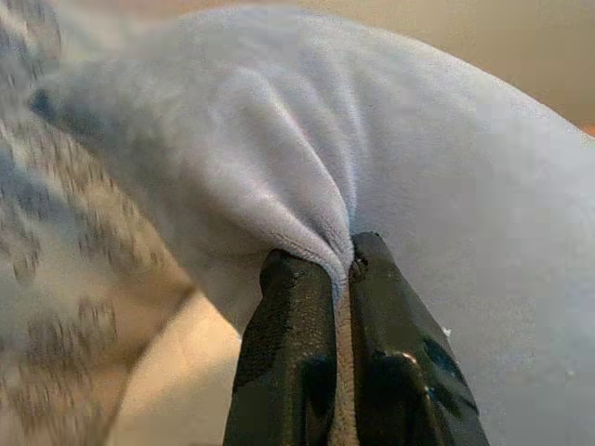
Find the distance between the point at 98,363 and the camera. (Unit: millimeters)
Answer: 395 mm or so.
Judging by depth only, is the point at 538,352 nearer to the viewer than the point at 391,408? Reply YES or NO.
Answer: NO.
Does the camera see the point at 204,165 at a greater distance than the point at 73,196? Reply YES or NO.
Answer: NO.
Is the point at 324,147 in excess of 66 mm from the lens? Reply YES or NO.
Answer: YES.
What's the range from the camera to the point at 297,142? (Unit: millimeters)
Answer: Roughly 100 mm from the viewpoint.
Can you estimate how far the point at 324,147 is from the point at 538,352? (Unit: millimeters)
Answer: It's about 73 mm.
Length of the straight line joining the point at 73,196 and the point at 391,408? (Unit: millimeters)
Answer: approx 413 mm
